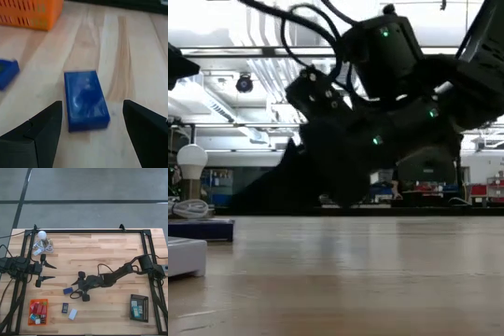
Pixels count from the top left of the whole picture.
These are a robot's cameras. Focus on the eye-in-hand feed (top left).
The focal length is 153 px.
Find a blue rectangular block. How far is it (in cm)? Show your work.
Pixel: (86, 99)
Endpoints: (66, 102), (104, 99)
Size in the image = sqrt((104 - 66)^2 + (102 - 99)^2) = 38 px
Physical size: about 3.4 cm
Depth = focal length * physical size / size in the image = 153 * 3.4 / 38 = 13.7 cm
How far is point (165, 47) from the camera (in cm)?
24.4
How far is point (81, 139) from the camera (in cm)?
12.6
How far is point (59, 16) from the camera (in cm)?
29.2
